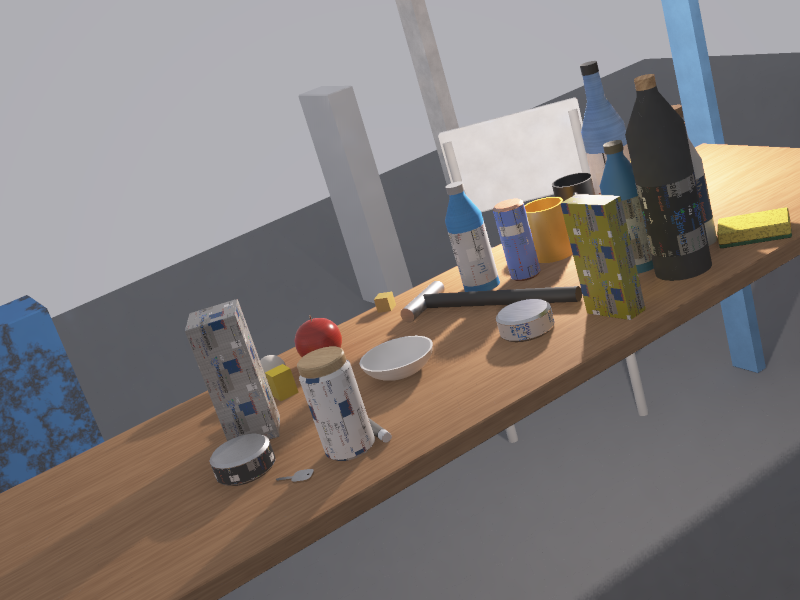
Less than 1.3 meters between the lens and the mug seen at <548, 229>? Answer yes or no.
No.
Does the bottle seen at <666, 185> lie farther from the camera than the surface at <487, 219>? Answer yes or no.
No.
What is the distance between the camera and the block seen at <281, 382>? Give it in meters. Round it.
~1.7 meters.
